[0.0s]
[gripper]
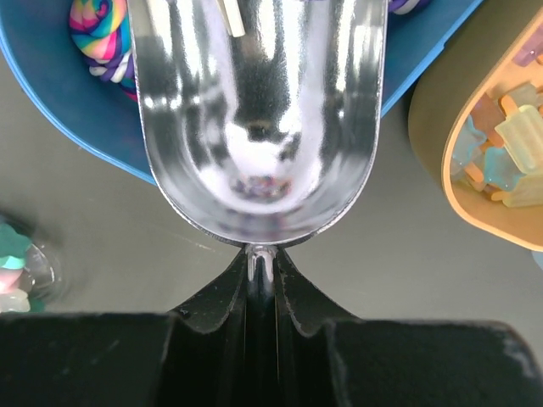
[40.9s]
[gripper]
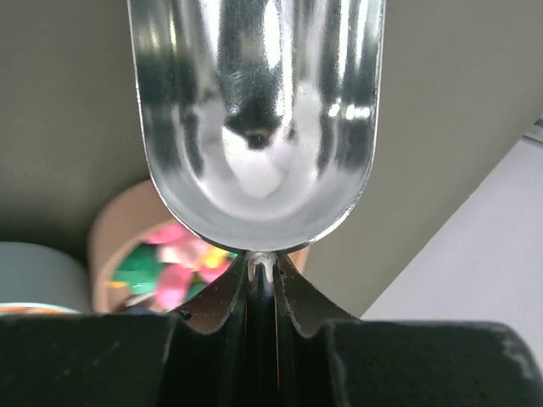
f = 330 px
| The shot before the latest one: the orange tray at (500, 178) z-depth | 5.5 in |
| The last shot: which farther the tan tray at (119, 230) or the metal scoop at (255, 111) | the tan tray |
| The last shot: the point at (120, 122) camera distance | 5.4 in |
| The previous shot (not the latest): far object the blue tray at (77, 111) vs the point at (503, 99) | the point at (503, 99) |
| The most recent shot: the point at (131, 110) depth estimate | 5.4 in |
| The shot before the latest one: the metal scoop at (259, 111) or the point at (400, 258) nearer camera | the metal scoop at (259, 111) |
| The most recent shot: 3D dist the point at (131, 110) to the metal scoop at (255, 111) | 2.6 in |
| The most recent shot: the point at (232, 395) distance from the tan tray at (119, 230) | 4.0 in |
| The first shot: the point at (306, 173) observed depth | 3.9 in |
